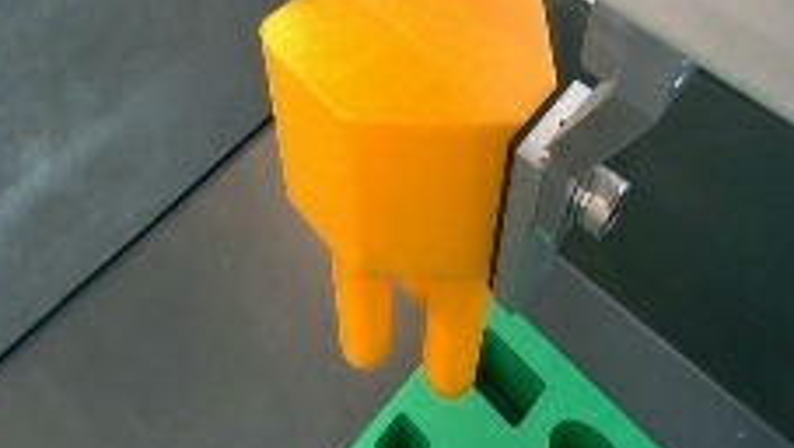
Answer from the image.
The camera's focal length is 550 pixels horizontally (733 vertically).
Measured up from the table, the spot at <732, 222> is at 4 inches.
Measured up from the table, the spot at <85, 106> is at 3 inches.
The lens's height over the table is 15 inches.
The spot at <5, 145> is 4 inches above the table.
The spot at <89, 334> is 0 inches above the table.
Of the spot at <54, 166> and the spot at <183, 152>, the spot at <54, 166> is higher.
